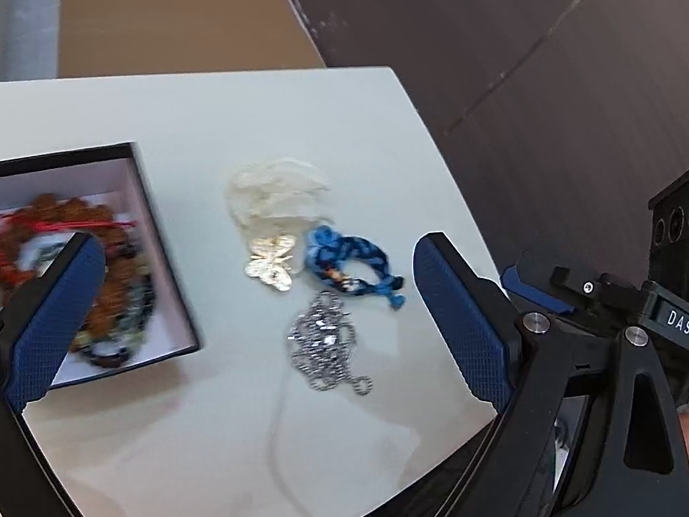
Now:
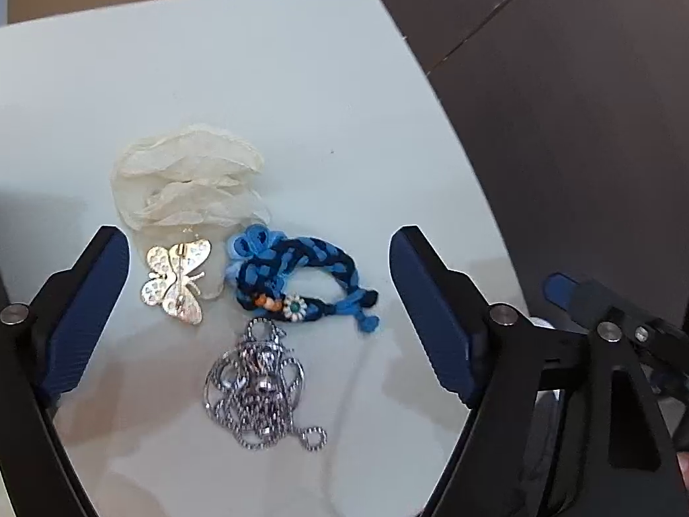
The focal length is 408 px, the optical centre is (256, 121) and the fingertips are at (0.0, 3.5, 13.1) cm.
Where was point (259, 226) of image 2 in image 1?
[326, 226]
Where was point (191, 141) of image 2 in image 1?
[283, 168]
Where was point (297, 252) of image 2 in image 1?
[351, 246]
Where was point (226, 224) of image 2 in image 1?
[309, 221]
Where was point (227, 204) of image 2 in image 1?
[309, 208]
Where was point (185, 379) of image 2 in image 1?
[276, 333]
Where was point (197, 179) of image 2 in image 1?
[286, 192]
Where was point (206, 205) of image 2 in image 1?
[297, 207]
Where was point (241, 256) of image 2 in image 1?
[317, 244]
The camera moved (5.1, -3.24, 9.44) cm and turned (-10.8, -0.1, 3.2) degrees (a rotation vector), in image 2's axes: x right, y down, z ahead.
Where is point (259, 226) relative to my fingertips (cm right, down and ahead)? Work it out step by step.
Same point in image 1: (326, 226)
Lens distortion: small
Without the rotation = (326, 226) rotated by (10.8, 0.1, -3.2) degrees = (328, 143)
Disparity in y = 143 - 226 = -83 px
Pixels from centre = 143 - 121 = 22 px
Depth = (focal length × move down - pixels from centre × move ahead) / disparity = (408 × (-3.24) - 22 × 9.44) / (-83) = (-1321.92 - 207.68) / (-83) = -1529.6 / (-83) = 18.4 cm
Right of the camera = (x - centre x) × depth / focal length = (259 - 256) × 18.4 / 408 = 0.1 cm
Down from the camera = (y - centre y) × depth / focal length = (226 - 121) × 18.4 / 408 = 4.7 cm
From the fingertips = (right, down, depth) - fingertips = (0.1, 4.7, 18.4) - (0.0, 3.5, 13.1) = (0.1, 1.2, 5.3) cm
Between the fingers? no
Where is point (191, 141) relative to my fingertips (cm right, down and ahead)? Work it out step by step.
Same point in image 1: (283, 168)
Lens distortion: small
Without the rotation = (283, 168) rotated by (10.8, 0.1, -3.2) degrees = (284, 89)
Disparity in x = 284 - 191 = 93 px
Pixels from centre = 284 - 256 = 28 px
Depth = (focal length × move right - pixels from centre × move ahead) / disparity = (408 × 5.1 - 28 × 9.44) / 93 = (2080.8 - 264.32) / 93 = 1816.48 / 93 = 19.5 cm
Right of the camera = (x - centre x) × depth / focal length = (191 - 256) × 19.5 / 408 = -3.1 cm
Down from the camera = (y - centre y) × depth / focal length = (141 - 121) × 19.5 / 408 = 1.0 cm
From the fingertips = (right, down, depth) - fingertips = (-3.1, 1.0, 19.5) - (0.0, 3.5, 13.1) = (-3.1, -2.5, 6.4) cm
Between the fingers? no
